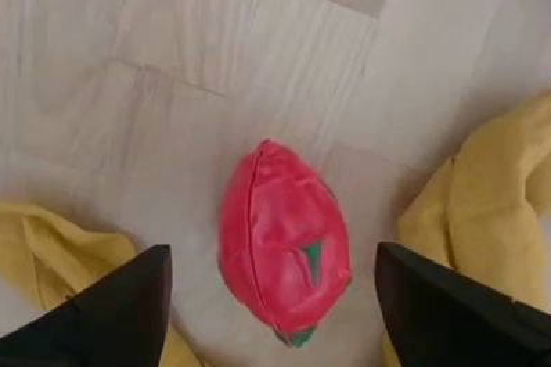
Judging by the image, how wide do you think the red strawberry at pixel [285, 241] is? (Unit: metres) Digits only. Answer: 0.055
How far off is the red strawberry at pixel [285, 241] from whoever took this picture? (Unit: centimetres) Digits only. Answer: 14.5
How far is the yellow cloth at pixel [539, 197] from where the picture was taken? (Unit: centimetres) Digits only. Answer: 17.3
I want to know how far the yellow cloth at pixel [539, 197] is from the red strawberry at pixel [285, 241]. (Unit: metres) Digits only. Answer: 0.107
